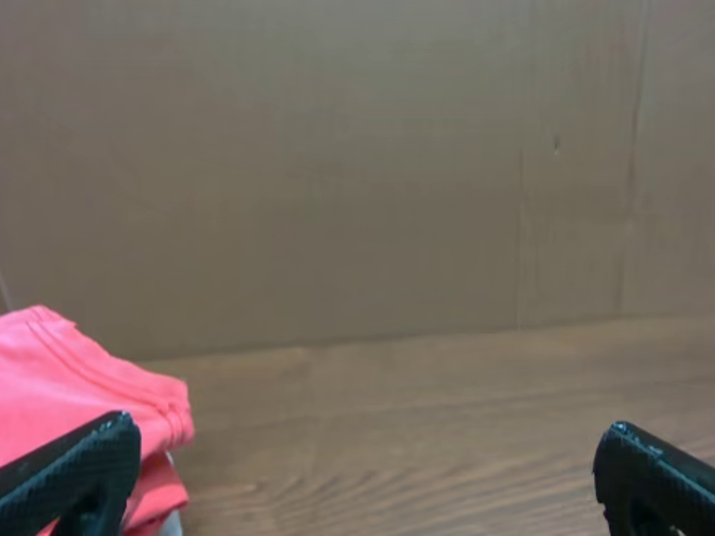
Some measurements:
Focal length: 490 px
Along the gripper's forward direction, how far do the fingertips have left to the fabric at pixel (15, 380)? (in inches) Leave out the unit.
5.9
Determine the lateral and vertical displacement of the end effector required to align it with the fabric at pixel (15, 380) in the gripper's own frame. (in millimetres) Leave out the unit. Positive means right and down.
[-208, 109]
